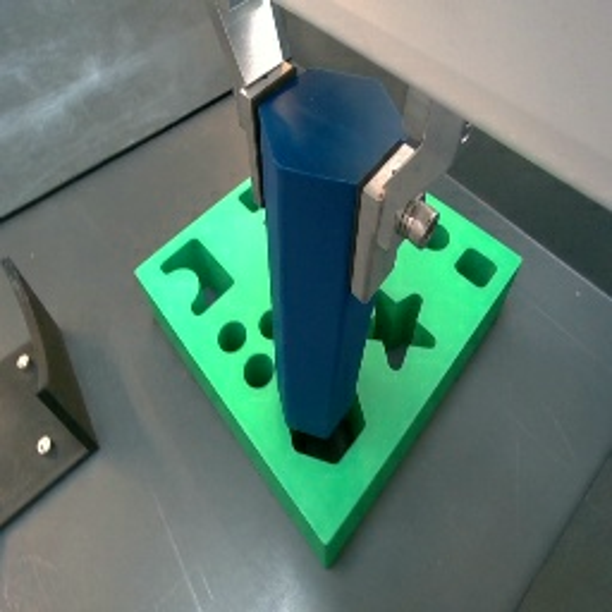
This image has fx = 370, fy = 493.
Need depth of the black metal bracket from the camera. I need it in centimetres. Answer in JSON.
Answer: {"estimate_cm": 29.9}
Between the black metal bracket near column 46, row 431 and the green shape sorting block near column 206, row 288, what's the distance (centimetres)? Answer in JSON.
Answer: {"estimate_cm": 15.9}
